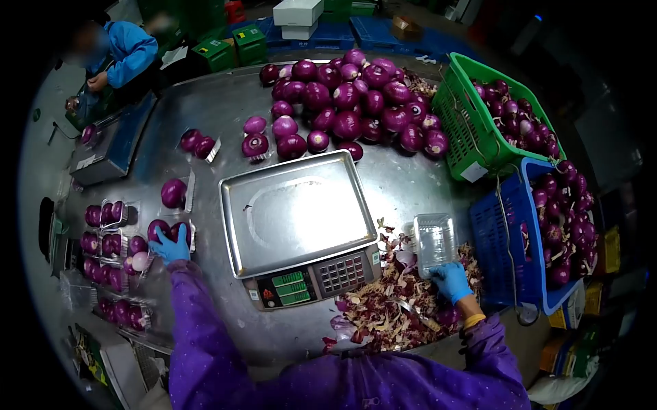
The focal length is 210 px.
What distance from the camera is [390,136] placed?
2.318ft

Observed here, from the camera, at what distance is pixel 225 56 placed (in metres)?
1.165

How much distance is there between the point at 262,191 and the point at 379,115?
16.70 inches

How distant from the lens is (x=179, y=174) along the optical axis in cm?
58.4

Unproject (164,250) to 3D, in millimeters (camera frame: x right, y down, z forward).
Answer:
(-452, 130, 403)

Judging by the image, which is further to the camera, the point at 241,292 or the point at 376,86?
the point at 376,86

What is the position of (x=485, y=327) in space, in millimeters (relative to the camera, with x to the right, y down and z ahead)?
(306, 261, 296)

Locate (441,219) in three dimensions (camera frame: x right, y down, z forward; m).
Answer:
(0.331, 0.057, 0.610)

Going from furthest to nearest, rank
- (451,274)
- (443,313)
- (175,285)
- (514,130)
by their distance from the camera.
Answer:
1. (514,130)
2. (443,313)
3. (451,274)
4. (175,285)

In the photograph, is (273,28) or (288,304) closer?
(288,304)

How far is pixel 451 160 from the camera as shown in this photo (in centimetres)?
66.8

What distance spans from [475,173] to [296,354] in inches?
28.96

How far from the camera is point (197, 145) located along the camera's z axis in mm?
545

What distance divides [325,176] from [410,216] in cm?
29.2

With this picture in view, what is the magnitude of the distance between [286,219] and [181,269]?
0.278 metres

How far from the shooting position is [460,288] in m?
0.404

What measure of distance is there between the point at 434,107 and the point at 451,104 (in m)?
0.120

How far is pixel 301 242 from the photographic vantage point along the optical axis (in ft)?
1.460

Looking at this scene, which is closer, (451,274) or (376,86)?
(451,274)

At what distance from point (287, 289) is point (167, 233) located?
0.361 m

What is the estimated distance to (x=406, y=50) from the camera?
2209 millimetres

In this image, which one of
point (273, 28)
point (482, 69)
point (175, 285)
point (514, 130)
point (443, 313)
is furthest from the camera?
point (273, 28)

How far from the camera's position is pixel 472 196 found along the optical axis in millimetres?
681
